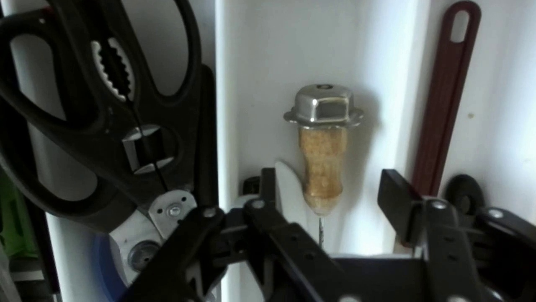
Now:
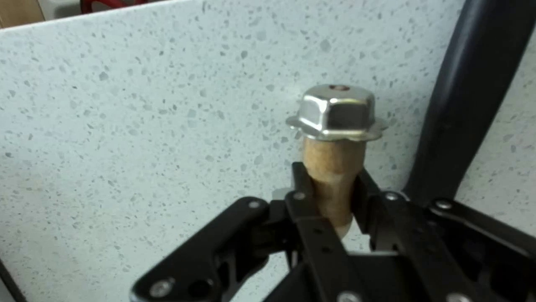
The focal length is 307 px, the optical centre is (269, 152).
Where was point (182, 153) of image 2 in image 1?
out of view
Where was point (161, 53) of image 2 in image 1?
out of view
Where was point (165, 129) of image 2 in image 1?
out of view
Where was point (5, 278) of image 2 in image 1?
out of view
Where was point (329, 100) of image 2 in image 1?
moved
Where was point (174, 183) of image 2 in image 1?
out of view
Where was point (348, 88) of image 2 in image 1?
moved
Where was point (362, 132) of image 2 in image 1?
moved
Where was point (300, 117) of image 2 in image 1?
moved
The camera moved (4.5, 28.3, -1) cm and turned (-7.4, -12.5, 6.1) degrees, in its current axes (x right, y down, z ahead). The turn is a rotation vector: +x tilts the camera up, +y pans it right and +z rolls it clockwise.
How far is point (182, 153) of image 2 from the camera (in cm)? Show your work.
Match in image 1: out of view, so can't triangulate
Depth ≈ 18.3 cm
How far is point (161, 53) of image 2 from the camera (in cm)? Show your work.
Match in image 1: out of view, so can't triangulate
Depth ≈ 16.0 cm
